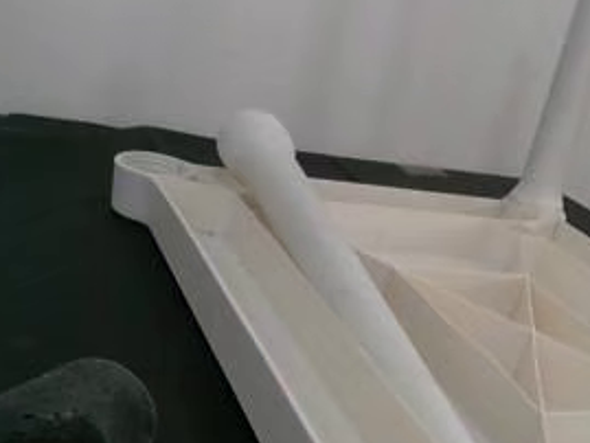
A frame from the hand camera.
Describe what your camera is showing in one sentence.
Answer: An upturned white table with a ribbed underside rests on a dark surface, with one white leg lying across it and another standing upright at a corner.
How far is the loose white tapered leg at pixel 362,301 from me, looking through this camera (cm)?
Answer: From the lens, the loose white tapered leg at pixel 362,301 is about 38.6 centimeters away.
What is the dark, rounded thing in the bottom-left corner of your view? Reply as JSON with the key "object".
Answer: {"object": "gripper finger"}
Could you work out the distance between the point at 327,126 and the loose white tapered leg at pixel 362,301 (cm)?
Answer: The direct distance between the point at 327,126 and the loose white tapered leg at pixel 362,301 works out to 42.7 centimeters.
What is the depth value of the point at 327,126 (cm)?
Answer: The image puts the point at 327,126 at a depth of 79.6 centimeters.
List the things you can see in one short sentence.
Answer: I can see an upside-down white table, two white table legs, a dark surface, a pale backdrop and a dark gripper finger.
farther from camera: the point at 409,237 or the point at 233,308?
Answer: Between the point at 409,237 and the point at 233,308, the greater distance from the camera belongs to the point at 409,237.
